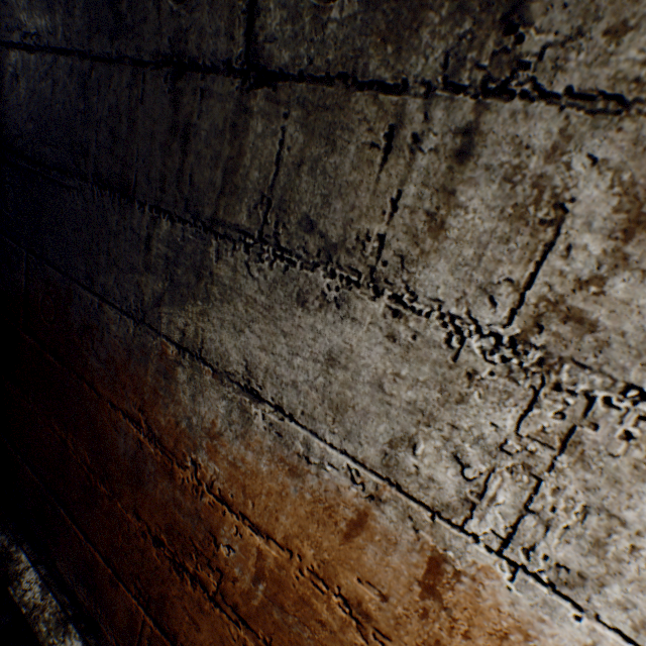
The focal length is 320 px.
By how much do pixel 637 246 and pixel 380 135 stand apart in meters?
0.41

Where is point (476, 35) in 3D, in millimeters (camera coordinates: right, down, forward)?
(219, -408, 459)

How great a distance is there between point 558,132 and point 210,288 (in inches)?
28.6

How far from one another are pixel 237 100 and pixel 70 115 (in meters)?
0.70

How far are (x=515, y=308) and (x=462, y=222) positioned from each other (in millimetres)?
158

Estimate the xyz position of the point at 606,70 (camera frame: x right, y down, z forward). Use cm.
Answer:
(35, -32, 40)

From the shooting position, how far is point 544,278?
477 millimetres

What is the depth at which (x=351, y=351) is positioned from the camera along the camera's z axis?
0.64m

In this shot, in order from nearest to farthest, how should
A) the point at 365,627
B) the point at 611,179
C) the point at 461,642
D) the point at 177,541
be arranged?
the point at 611,179 → the point at 461,642 → the point at 365,627 → the point at 177,541

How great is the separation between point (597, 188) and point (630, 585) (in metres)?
0.57

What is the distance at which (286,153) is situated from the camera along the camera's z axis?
65 cm

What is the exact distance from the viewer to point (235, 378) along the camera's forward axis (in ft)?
2.62

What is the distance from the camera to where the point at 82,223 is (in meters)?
1.05

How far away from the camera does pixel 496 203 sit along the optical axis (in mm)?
491

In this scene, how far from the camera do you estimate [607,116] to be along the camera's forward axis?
0.41 metres

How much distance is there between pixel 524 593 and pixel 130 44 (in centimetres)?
144

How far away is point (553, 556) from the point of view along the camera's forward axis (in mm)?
513

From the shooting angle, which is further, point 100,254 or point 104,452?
point 104,452

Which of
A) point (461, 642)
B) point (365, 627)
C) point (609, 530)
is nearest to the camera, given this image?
point (609, 530)

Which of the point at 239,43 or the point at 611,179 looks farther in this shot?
the point at 239,43

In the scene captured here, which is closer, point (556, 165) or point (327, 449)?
point (556, 165)

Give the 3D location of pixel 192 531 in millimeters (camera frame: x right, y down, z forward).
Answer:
(-385, 614, 952)

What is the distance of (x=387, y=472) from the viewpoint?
634mm
